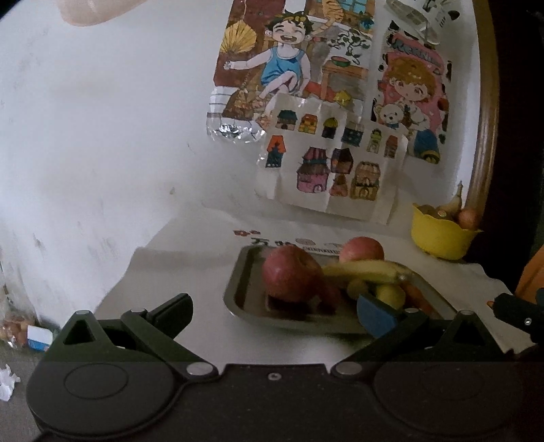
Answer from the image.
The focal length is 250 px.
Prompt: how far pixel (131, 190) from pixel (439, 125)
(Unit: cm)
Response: approx 88.4 cm

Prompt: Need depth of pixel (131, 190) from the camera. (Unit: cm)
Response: The depth is 58.8 cm.

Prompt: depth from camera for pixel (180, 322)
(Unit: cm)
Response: The depth is 11.8 cm.

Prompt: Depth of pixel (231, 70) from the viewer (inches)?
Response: The camera is 20.1 in from pixel (231, 70).

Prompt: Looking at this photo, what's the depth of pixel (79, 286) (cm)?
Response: About 66.5 cm from the camera.

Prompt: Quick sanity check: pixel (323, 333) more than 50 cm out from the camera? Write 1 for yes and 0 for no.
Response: 0

